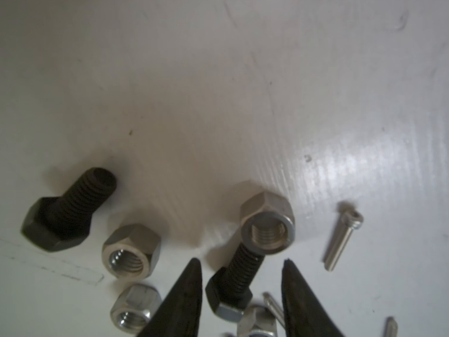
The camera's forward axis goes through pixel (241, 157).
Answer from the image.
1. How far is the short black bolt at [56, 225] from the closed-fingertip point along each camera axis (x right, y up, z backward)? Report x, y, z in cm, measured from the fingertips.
-7.9, 2.5, 1.0
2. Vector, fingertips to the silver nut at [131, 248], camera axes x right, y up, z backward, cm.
-5.2, 1.1, 0.1
